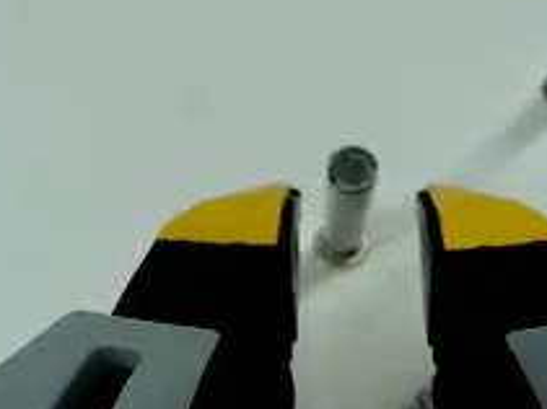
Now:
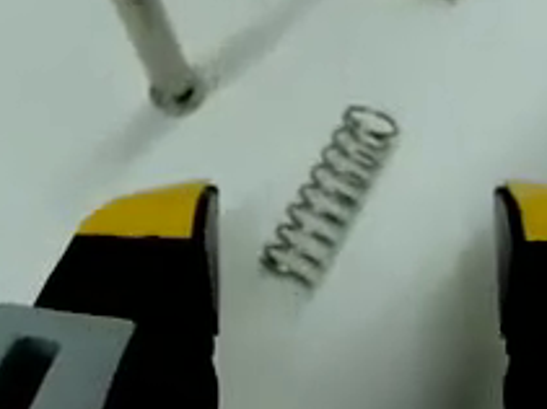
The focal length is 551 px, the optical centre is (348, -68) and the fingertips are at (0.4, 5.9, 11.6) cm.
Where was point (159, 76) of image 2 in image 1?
[332, 235]
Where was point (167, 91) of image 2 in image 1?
[332, 246]
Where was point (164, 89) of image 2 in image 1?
[331, 243]
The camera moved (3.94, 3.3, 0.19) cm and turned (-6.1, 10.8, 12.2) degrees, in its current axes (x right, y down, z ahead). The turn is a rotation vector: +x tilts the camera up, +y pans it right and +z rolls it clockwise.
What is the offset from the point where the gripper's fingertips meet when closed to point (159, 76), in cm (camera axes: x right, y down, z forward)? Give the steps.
Same point in image 1: (332, 235)
Lens distortion: too large to triangulate
Depth ≈ 13.9 cm
Right of the camera ≈ -5.1 cm
Down from the camera ≈ 3.9 cm
From the fingertips = (right, down, depth) - fingertips = (-5.1, 3.9, 13.9) - (0.4, 5.9, 11.6) = (-5.5, -2.0, 2.3) cm
Between the fingers? no
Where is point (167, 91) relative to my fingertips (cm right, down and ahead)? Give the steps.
Same point in image 1: (332, 246)
Lens distortion: too large to triangulate
Depth ≈ 14.7 cm
Right of the camera ≈ -5.2 cm
Down from the camera ≈ 4.6 cm
From the fingertips = (right, down, depth) - fingertips = (-5.2, 4.6, 14.7) - (0.4, 5.9, 11.6) = (-5.6, -1.3, 3.1) cm
Between the fingers? no
